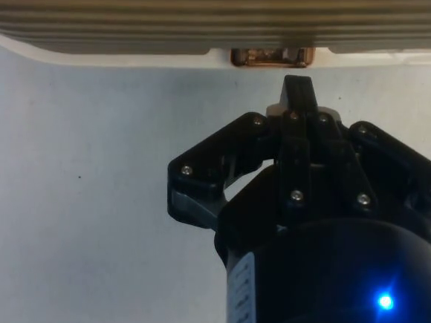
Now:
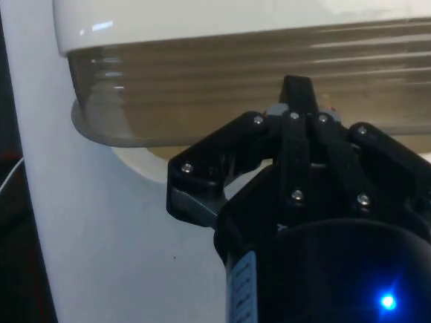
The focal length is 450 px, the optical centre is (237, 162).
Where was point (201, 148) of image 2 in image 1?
moved
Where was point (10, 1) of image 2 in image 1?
out of view
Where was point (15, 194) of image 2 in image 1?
out of view
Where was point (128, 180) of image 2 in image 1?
[2, 68]
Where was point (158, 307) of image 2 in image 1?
[58, 240]
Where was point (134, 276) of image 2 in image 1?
[22, 201]
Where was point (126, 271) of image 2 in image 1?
[10, 195]
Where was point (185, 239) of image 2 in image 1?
[90, 153]
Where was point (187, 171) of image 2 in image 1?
moved
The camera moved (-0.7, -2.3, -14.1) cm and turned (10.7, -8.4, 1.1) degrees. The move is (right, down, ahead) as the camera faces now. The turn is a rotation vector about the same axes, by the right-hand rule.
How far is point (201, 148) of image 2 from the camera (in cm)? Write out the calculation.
Match in image 1: it moved, so can't triangulate
Estimated depth ≈ 16.7 cm
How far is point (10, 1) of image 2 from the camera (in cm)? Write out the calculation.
Match in image 1: out of view, so can't triangulate
Estimated depth ≈ 52.8 cm
